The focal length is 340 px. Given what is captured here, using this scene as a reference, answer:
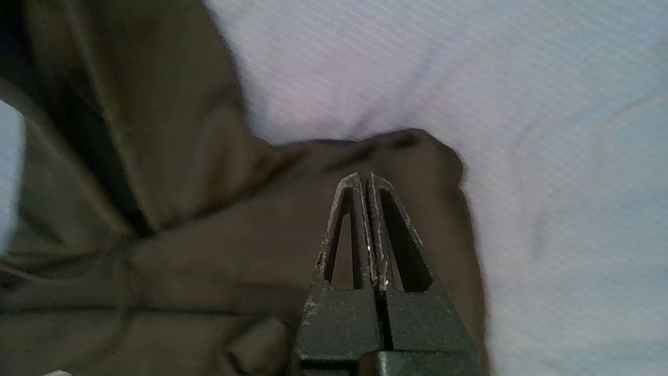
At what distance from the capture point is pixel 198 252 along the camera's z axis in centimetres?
29.1

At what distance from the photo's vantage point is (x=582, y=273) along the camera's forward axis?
0.812 ft

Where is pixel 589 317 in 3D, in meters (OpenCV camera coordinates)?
(0.192, 0.097, 0.249)

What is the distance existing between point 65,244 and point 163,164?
14.6cm

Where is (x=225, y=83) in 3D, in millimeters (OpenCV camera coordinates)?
(-90, -86, 269)

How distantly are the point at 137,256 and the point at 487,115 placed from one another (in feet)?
1.065

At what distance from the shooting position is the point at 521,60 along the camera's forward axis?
24.1cm

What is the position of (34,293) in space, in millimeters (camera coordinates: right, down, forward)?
(-298, 102, 322)

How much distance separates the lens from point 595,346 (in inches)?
9.87

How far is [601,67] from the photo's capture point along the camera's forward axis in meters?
0.232

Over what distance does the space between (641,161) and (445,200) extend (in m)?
0.141

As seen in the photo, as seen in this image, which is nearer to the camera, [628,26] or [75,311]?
[628,26]

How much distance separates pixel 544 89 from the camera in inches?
9.43

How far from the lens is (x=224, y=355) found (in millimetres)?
282

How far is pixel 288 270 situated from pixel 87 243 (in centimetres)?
19.9

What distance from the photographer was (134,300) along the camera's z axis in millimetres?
310

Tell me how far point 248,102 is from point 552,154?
24.0cm

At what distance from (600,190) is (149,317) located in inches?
15.39

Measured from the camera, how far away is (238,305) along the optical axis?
30.1 cm

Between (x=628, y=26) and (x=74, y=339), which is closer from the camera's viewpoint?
(x=628, y=26)
